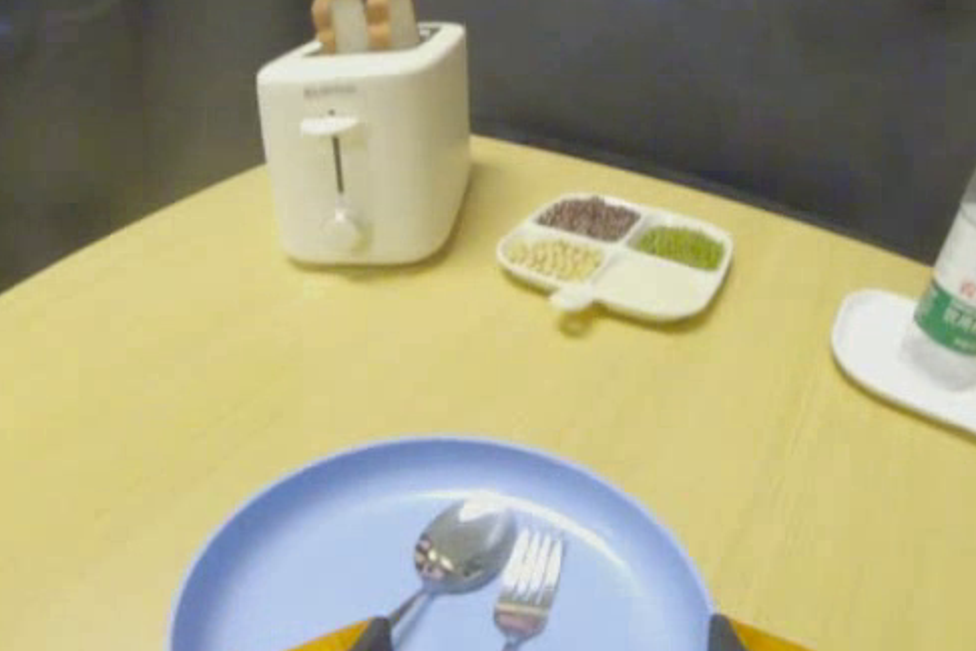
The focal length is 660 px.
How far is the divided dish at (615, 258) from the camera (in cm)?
48.3
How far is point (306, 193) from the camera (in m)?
0.405
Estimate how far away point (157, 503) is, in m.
0.277
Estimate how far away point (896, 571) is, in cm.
28.5
